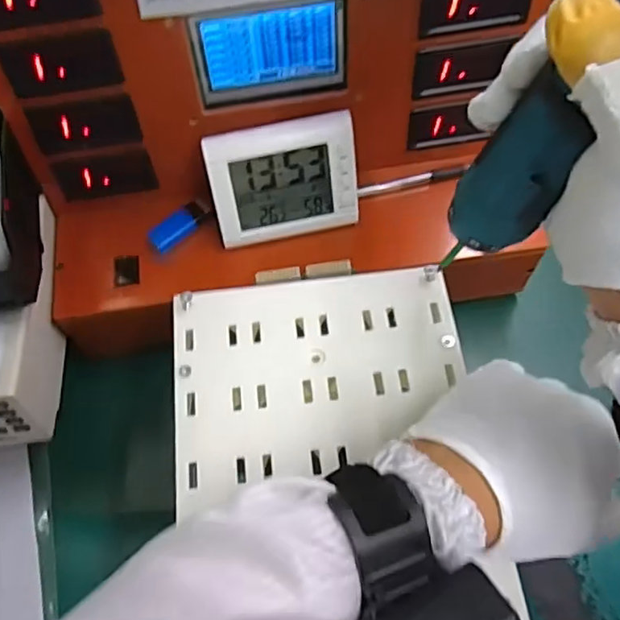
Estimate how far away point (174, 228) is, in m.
0.502
